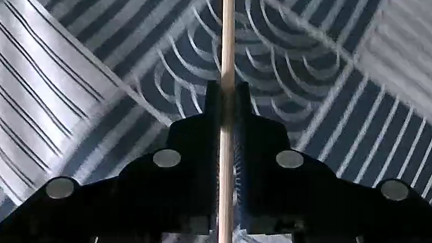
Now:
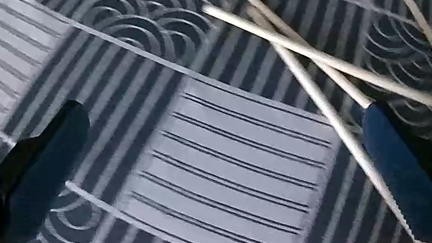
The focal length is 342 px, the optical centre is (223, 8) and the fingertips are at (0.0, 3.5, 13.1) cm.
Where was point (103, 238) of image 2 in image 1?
[342, 87]
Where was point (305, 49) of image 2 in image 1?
out of view
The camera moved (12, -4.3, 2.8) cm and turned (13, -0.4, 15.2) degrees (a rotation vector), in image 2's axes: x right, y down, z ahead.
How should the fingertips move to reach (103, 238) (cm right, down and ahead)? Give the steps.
Match in image 1: (342, 87)
Lens distortion: too large to triangulate
Estimated depth ≈ 11.4 cm
Right of the camera ≈ -5.1 cm
Down from the camera ≈ 9.7 cm
Offset = (right, down, depth) - fingertips = (-5.1, 9.7, 11.4) - (0.0, 3.5, 13.1) = (-5.1, 6.2, -1.7) cm
Between the fingers? no
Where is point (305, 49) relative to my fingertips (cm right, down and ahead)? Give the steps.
Match in image 1: out of view, so can't triangulate
Estimated depth ≈ 16.1 cm
Right of the camera = (x - centre x) * depth / focal length = (305 - 223) * 16.1 / 342 = 3.9 cm
Down from the camera = (y - centre y) * depth / focal length = (49 - 8) * 16.1 / 342 = 1.9 cm
Offset = (right, down, depth) - fingertips = (3.9, 1.9, 16.1) - (0.0, 3.5, 13.1) = (3.9, -1.6, 3.0) cm
Between the fingers? no
